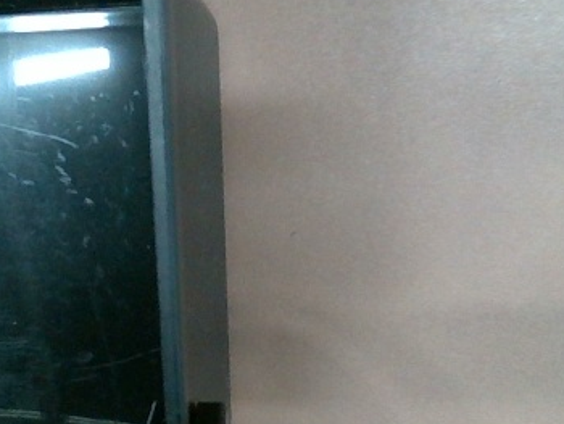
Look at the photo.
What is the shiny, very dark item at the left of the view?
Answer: It appears to be a glossy, scratched panel set within a grey frame, although its exact identity is unclear.
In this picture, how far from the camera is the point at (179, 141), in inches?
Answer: It's roughly 4.7 in from the lens.
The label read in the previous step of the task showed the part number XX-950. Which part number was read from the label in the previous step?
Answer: The part number read from the label was XX-950.
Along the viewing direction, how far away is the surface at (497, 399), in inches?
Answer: The surface at (497, 399) sits about 9.1 in away.
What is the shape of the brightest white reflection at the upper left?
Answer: An elongated, roughly rectangular bar
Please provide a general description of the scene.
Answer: A dark, glossy panel with a grey border occupies the left side of the view, and its surface shows scratches and bright reflections. The rest of the view is a plain, pale beige-pink surface with nothing clearly placed on it.
